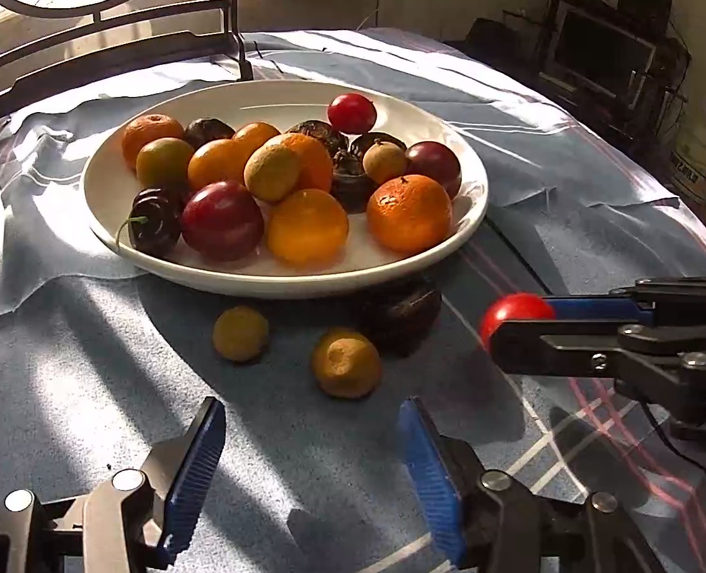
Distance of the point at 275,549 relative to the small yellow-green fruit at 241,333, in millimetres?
84 millimetres or so.
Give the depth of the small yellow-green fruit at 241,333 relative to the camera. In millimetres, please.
About 149 millimetres from the camera.
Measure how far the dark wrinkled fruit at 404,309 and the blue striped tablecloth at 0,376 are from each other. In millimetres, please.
Approximately 193 millimetres.
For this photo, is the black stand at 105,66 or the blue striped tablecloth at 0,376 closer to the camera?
Going with the blue striped tablecloth.
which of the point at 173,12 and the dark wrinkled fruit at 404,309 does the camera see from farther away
The point at 173,12, by depth.
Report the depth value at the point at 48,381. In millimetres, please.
131 millimetres.
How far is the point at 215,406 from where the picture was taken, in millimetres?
Approximately 106 millimetres.
